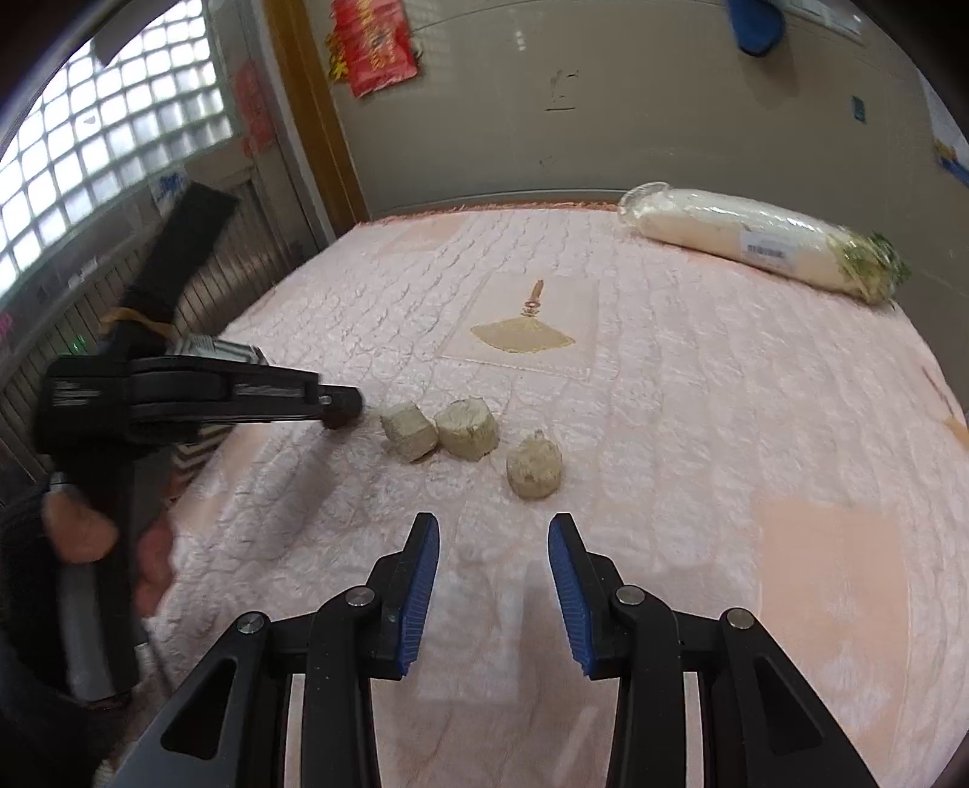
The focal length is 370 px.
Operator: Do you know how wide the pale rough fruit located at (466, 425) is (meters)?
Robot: 0.030 meters
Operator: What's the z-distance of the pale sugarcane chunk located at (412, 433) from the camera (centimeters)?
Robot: 18.2 centimeters
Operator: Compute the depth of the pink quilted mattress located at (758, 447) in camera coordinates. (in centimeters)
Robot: 15.7 centimeters
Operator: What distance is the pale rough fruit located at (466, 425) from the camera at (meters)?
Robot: 0.181 meters
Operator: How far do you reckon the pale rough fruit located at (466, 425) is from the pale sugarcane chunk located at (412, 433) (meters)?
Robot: 0.027 meters
